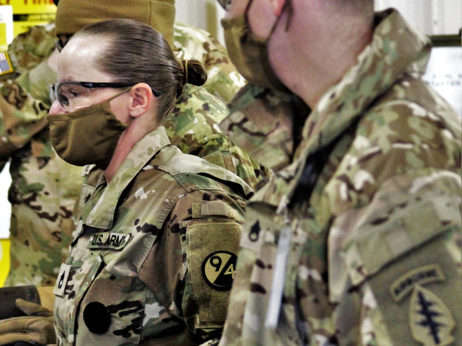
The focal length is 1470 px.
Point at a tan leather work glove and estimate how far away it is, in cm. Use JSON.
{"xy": [23, 327], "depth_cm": 253.8}
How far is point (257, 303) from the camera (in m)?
1.538
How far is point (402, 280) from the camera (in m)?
1.405
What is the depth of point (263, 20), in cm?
157.9
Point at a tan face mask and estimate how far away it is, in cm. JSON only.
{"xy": [251, 49], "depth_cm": 160.8}
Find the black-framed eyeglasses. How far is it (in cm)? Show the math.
Pixel: (82, 90)
Opposite edges: (49, 95), (160, 91)
Size in pixels = √((160 − 49)² + (95 − 91)²) = 111 px
Actual size ≈ 16.1 cm
Distance from the camera = focal length × actual size ÷ size in pixels = 1470 × 16.1 ÷ 111 = 213.2 cm
